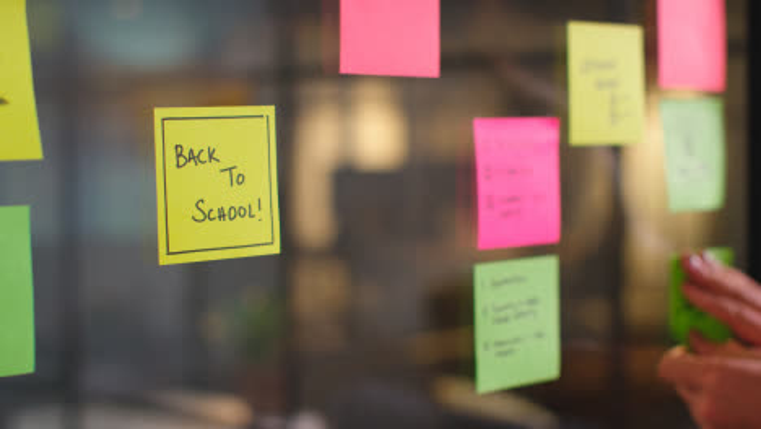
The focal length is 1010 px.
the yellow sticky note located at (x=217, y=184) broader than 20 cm nope
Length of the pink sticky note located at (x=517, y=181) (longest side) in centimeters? 7.5 cm
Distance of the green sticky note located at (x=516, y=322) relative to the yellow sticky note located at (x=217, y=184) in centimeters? 20.0 cm
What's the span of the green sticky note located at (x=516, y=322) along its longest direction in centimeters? 7.6 cm
